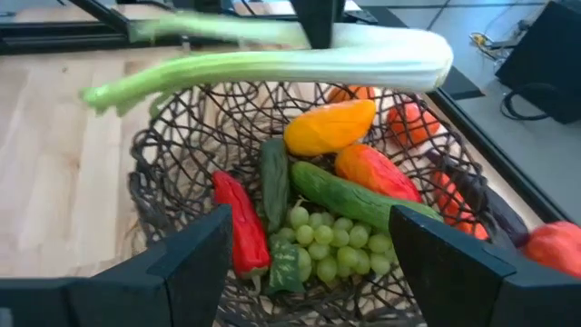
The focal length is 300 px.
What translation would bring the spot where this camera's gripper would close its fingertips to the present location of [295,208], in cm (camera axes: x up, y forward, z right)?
(-2.3, 17.8, -0.4)

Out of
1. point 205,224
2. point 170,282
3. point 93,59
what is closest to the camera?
point 170,282

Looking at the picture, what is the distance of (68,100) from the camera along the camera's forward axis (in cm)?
43.8

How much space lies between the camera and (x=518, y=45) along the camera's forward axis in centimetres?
210.7

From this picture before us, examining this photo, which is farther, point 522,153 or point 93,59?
point 522,153

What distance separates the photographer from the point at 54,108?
1.391ft

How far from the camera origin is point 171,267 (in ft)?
0.20

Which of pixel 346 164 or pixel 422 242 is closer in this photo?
pixel 422 242

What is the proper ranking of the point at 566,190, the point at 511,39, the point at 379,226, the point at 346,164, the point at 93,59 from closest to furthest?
the point at 379,226, the point at 346,164, the point at 93,59, the point at 566,190, the point at 511,39

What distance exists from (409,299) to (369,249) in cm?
7.7

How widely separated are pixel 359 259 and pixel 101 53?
1.805 feet

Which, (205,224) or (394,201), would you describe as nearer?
(205,224)

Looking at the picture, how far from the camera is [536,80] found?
6.710 ft

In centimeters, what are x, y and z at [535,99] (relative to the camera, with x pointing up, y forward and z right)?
(46.8, 207.5, 174.9)

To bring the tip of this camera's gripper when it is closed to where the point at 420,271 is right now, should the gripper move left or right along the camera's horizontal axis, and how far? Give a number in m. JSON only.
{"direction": "right", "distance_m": 0.029}

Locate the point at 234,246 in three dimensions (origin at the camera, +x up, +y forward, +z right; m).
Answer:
(-0.075, 0.275, -0.050)

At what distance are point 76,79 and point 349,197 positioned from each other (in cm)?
47.1

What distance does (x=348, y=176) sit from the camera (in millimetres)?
325

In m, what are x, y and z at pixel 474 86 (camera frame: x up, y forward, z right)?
(0.590, 2.201, 1.394)

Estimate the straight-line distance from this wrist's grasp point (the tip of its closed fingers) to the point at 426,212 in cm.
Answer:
18.4

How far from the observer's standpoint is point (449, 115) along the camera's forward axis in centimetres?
50.7

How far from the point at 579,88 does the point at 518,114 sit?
13.11 inches

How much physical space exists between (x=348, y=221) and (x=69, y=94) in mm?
452

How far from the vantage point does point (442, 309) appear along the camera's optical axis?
78mm

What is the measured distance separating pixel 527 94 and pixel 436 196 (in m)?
2.36

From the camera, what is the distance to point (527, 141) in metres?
1.85

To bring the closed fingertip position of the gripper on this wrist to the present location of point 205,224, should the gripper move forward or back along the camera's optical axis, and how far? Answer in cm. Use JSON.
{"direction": "back", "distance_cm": 2.3}
